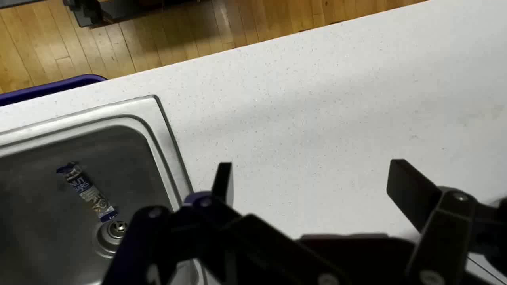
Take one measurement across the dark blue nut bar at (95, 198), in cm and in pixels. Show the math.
Real size ~ 16.1 cm
Opposite edges: (65, 166), (112, 217)
Size in the image = sqrt((112 - 65)**2 + (217 - 166)**2) = 69 px
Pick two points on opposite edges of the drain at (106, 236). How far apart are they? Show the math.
Real size ~ 9.5 cm
Opposite edges: (98, 254), (115, 219)
Size in the image = sqrt((115 - 98)**2 + (254 - 219)**2) = 39 px
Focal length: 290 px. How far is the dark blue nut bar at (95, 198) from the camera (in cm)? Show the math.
Depth = focal length * real size / size in the image = 290 * 16.1 / 69 = 67.7 cm
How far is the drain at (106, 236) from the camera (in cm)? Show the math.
Depth = focal length * real size / size in the image = 290 * 9.5 / 39 = 70.6 cm
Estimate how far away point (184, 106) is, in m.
0.542
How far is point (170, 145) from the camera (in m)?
0.553
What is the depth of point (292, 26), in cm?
140.1
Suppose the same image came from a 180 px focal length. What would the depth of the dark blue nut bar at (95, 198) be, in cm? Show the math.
Depth = focal length * real size / size in the image = 180 * 16.1 / 69 = 42.0 cm
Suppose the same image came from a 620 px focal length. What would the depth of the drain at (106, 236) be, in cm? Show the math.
Depth = focal length * real size / size in the image = 620 * 9.5 / 39 = 151.0 cm
